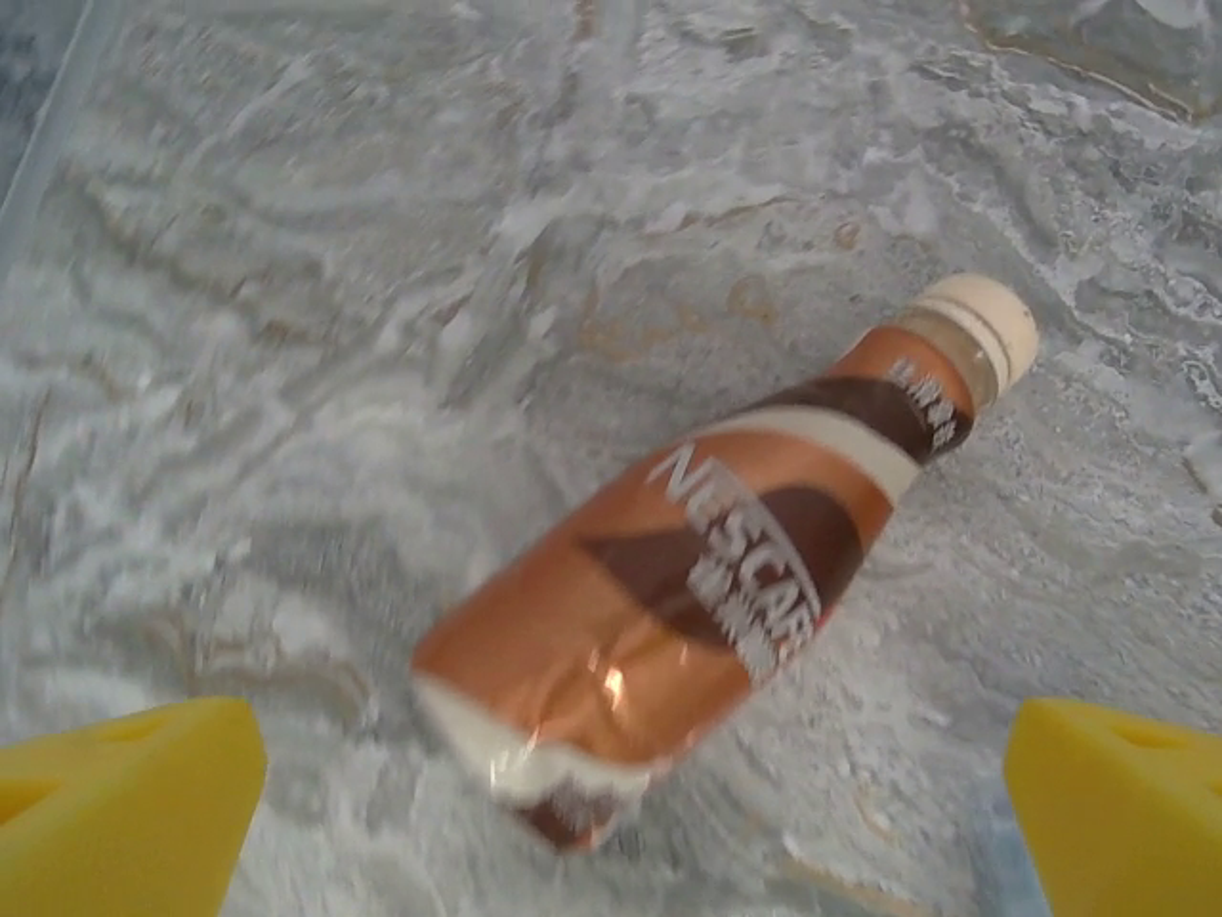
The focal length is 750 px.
Width-wise, the brown-and-copper-labelled plastic bottle comes in at 5.0 cm.
Along the camera's viewing axis, the brown-and-copper-labelled plastic bottle is 14.1 cm out.
